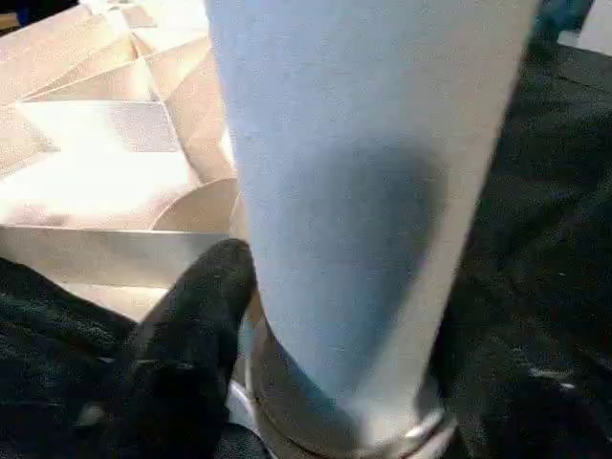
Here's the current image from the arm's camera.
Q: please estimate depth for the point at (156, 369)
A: Approximately 61 mm.
